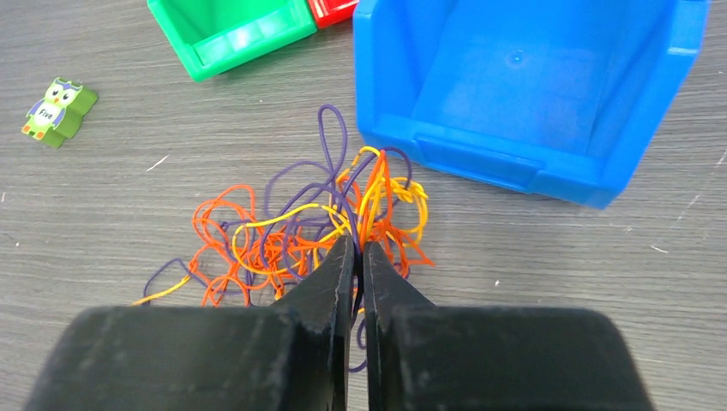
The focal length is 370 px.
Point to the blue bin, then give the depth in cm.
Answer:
(531,94), 27.1 cm

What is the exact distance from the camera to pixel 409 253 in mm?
256

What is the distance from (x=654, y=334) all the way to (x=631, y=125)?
124mm

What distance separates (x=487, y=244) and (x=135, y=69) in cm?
40.3

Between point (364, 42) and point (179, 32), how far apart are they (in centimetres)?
20.2

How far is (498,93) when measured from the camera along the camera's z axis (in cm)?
27.8

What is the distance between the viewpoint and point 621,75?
214 mm

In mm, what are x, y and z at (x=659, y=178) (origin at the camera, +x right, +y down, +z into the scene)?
(187, -18, 233)

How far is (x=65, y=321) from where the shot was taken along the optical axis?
307mm

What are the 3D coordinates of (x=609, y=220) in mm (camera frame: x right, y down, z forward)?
(154, 9, 232)

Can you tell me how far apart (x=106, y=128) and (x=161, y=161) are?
0.302 ft

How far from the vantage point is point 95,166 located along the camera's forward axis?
361 mm

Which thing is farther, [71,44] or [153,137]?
[71,44]

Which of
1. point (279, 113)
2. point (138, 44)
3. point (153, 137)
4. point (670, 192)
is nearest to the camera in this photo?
point (670, 192)

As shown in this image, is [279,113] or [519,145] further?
[279,113]

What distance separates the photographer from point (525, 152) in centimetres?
20.2

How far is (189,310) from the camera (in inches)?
1.37

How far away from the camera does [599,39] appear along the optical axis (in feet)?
0.894
